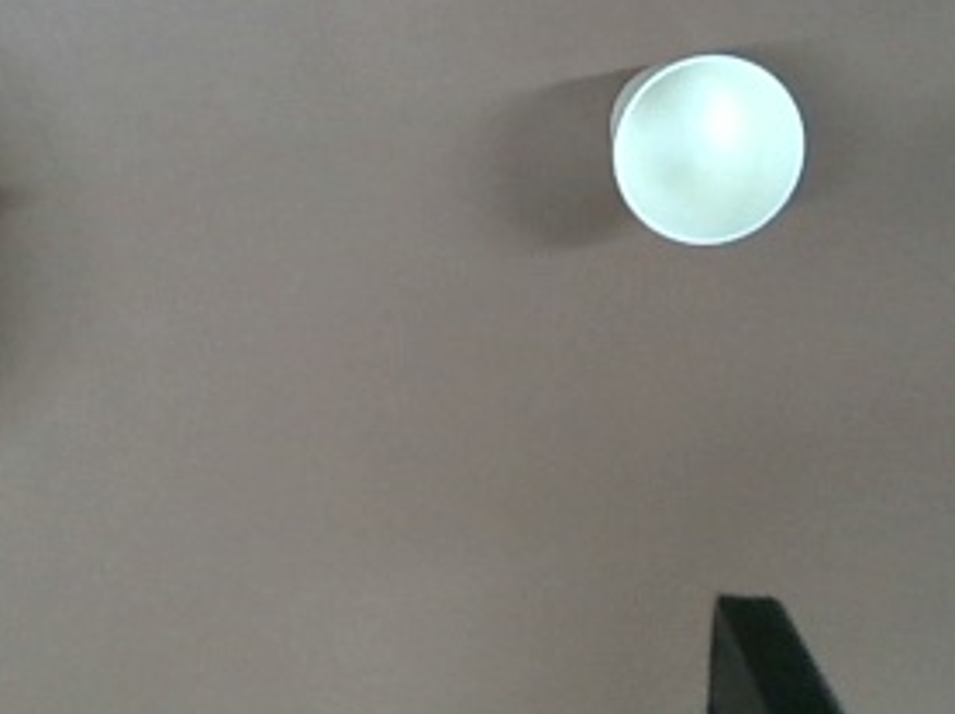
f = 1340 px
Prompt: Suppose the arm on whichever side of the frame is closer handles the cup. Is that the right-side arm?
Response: yes

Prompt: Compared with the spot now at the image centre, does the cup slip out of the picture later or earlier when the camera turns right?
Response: later

